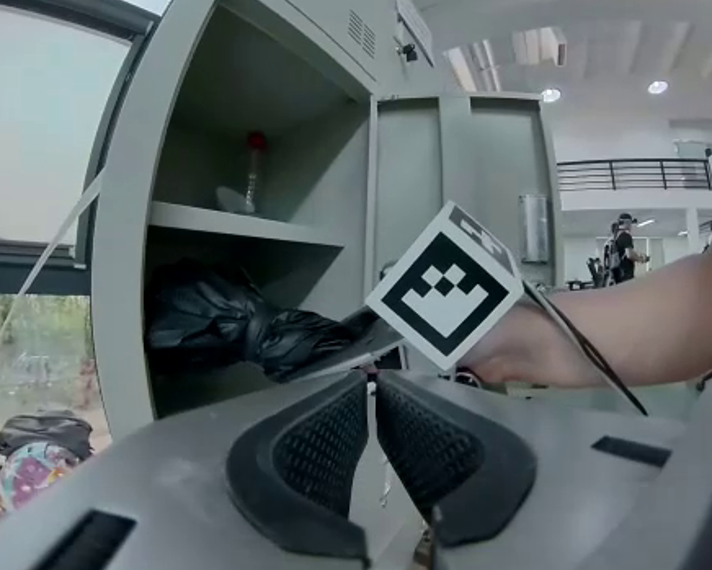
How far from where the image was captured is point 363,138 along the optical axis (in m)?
0.336

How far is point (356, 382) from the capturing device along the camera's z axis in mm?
103

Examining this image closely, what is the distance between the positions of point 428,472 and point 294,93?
0.435 metres

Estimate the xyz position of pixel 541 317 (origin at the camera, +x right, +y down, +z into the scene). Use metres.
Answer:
(0.128, 0.026, 0.148)

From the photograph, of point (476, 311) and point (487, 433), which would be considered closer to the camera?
point (487, 433)

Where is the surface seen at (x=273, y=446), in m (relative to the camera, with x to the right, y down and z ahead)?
(-0.021, 0.041, 0.056)

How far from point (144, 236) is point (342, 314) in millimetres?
282

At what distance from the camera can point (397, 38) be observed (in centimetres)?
33.9

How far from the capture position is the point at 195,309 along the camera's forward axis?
18.9 centimetres

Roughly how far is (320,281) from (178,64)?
0.331 metres

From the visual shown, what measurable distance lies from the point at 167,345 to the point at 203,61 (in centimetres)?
33.5

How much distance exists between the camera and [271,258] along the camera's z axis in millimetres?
477

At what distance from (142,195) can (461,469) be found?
0.661 feet

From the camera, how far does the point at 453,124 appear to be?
0.895 feet

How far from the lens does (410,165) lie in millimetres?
302

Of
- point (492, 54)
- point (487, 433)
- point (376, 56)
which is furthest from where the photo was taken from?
point (492, 54)

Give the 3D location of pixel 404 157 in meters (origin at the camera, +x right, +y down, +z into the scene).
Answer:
(0.066, -0.174, 0.304)

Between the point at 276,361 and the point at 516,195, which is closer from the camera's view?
the point at 276,361

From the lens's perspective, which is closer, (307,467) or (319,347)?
(307,467)

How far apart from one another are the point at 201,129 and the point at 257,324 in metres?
0.478

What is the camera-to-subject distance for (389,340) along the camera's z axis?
0.154m

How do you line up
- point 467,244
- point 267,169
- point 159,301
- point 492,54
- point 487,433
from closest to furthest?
point 487,433
point 467,244
point 159,301
point 267,169
point 492,54

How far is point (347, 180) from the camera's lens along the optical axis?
14.19 inches
